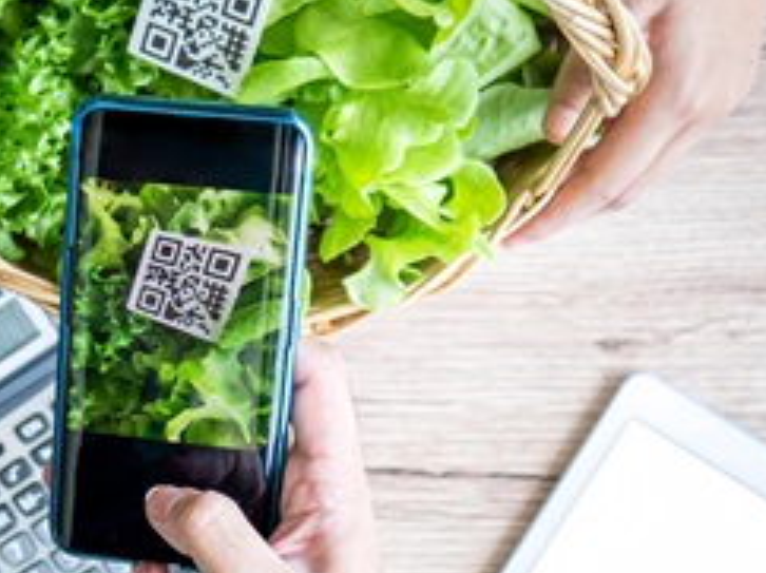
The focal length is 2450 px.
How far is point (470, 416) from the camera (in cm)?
98.1
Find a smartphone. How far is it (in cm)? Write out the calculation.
Location: (175, 314)
Endpoints: (140, 558), (207, 102)
Size in the image = sqrt((207 - 140)^2 + (558 - 102)^2) = 461 px
True size: about 16.2 cm
Depth = focal length * true size / size in the image = 2450 * 16.2 / 461 = 86.1 cm
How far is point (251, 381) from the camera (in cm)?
85.8
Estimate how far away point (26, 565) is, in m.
0.974
